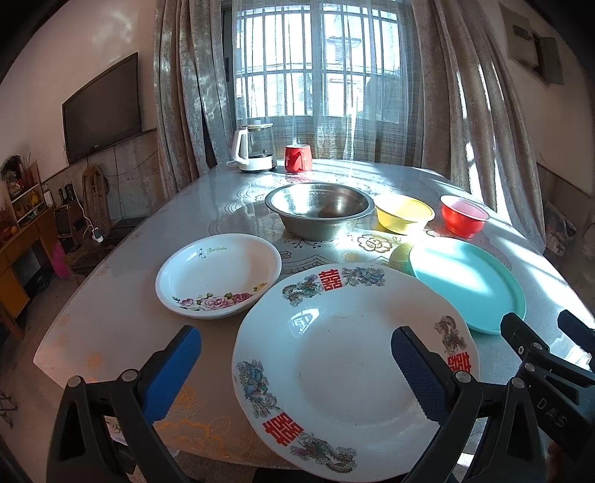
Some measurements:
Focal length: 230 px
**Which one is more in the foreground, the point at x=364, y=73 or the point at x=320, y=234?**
the point at x=320, y=234

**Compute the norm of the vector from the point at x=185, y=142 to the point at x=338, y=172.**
~898 millimeters

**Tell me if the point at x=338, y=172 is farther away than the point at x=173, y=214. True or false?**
true

